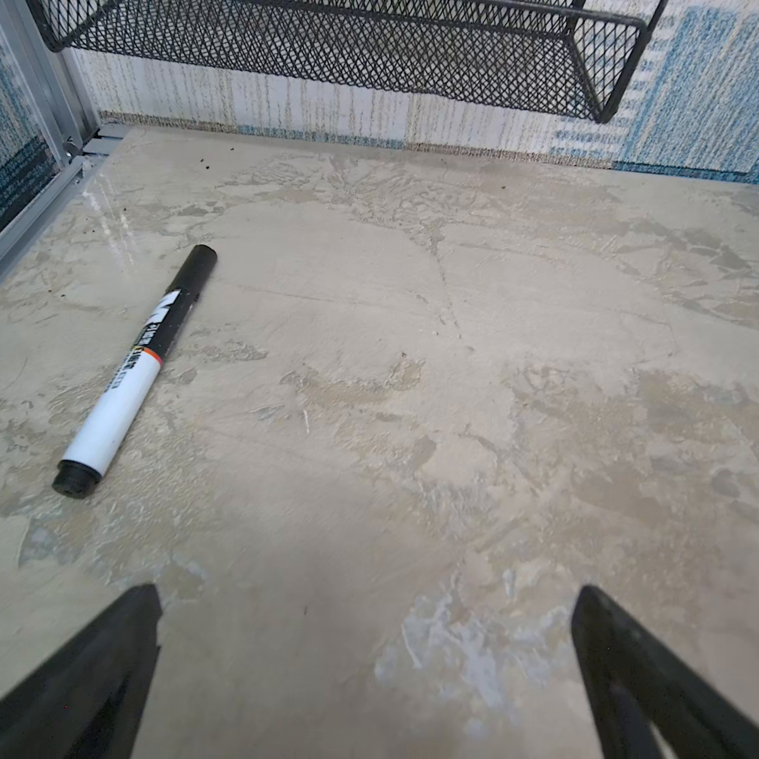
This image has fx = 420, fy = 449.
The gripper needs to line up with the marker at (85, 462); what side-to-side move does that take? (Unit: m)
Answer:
My estimate is 0.107m to the left.
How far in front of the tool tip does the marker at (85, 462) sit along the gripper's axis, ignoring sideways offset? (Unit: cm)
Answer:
Looks like 7.4cm.
